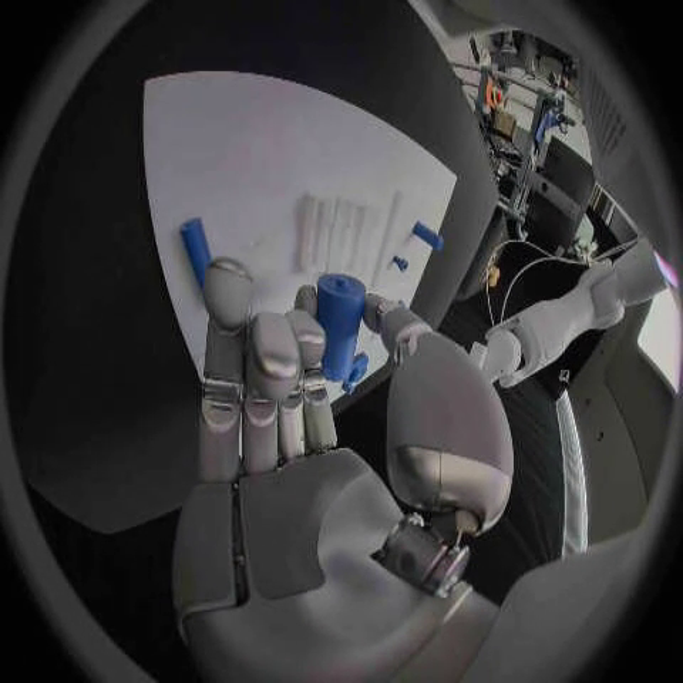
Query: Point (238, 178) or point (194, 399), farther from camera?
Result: point (194, 399)
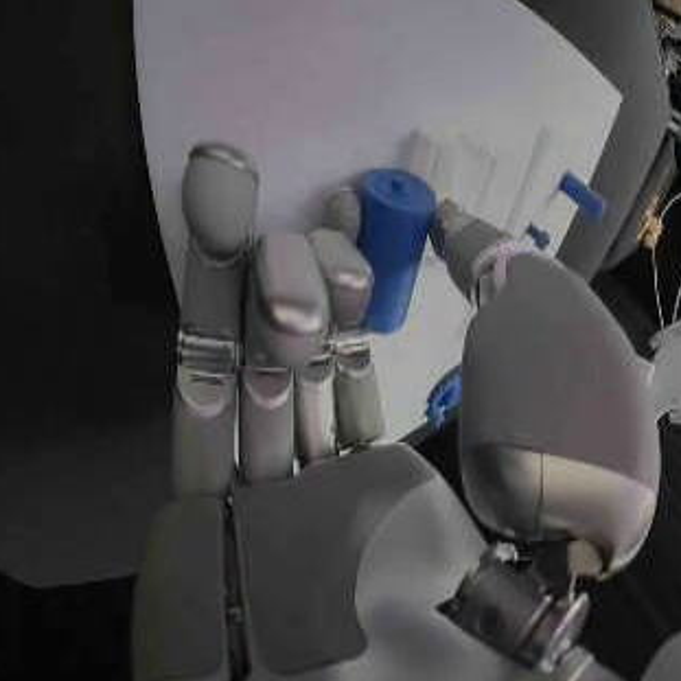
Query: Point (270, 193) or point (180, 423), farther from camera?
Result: point (270, 193)
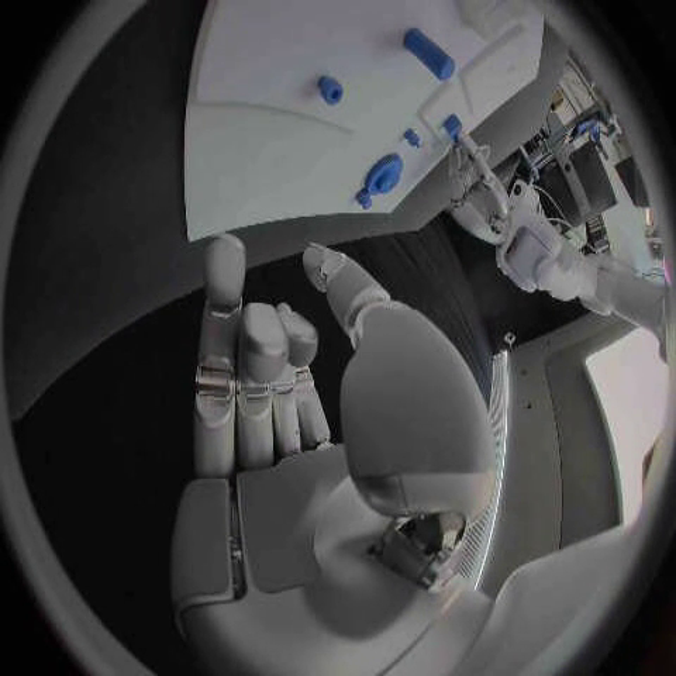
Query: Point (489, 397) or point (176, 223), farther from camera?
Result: point (489, 397)
